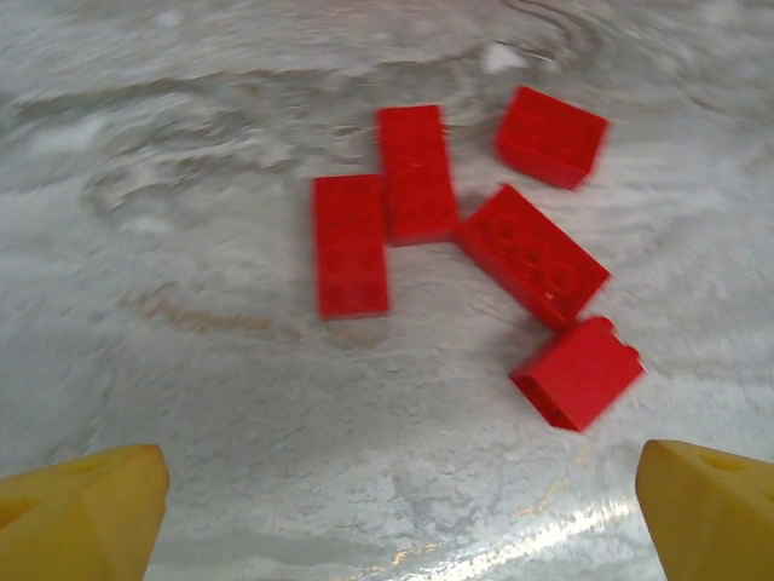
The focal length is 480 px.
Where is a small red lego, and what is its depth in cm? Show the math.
Location: (549, 139)
Edges: (503, 121), (595, 158)
Apparent size = √((595 - 503)² + (158 - 121)²) = 99 px
True size ≈ 4.6 cm
Depth = focal length · true size / apparent size = 480 · 4.6 / 99 = 22.3 cm
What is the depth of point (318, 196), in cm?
21.4
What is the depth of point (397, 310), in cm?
22.5
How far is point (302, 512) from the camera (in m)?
0.205
